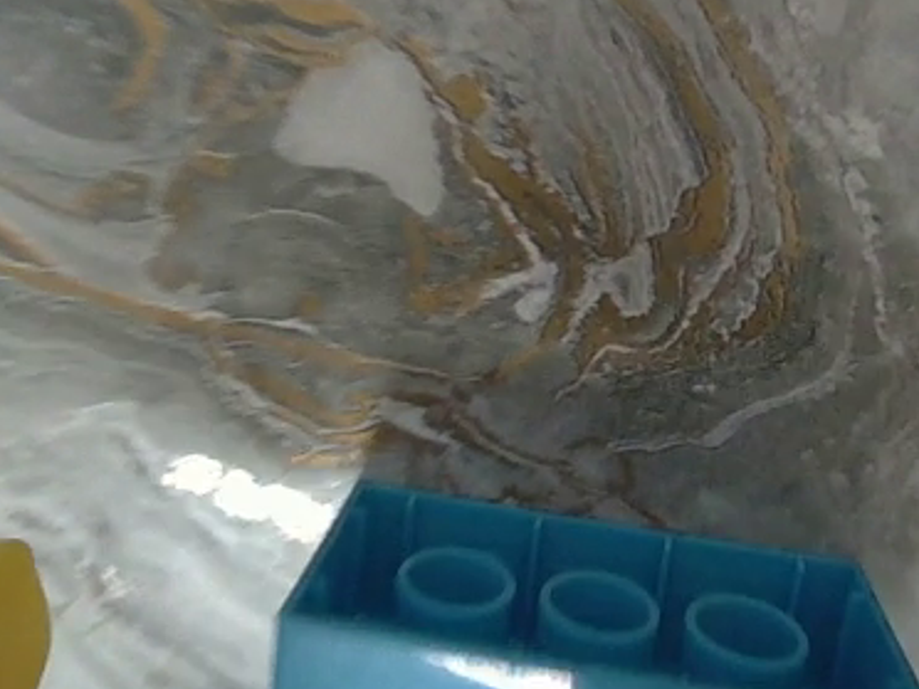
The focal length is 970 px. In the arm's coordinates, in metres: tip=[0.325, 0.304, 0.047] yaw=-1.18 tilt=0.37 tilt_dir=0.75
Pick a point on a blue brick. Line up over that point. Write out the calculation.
Blue brick: at (604, 682)
Spot straight below the gripper: (525, 497)
Gap right in the image ~ 0.010 m
Gap up in the image ~ -0.008 m
Image right, in the arm's axes = (cos(yaw), sin(yaw)) = (cos(-1.18), sin(-1.18)) = (0.381, -0.925)
Image up, in the arm's axes = (-sin(yaw), cos(yaw)) = (0.925, 0.381)
Move = gap right * image right + gap up * image up = 0.010 * (0.381, -0.925) + (-0.008) * (0.925, 0.381) = (-0.004, -0.012) m
New position = tip + move = (0.325, 0.304) + (-0.004, -0.012) = (0.321, 0.292) m
Distance to move = sqrt((-0.004)**2 + (-0.012)**2) = 0.013 m
Lined up before moving (within 0.02 m)? 0.013 < 0.02, so yes
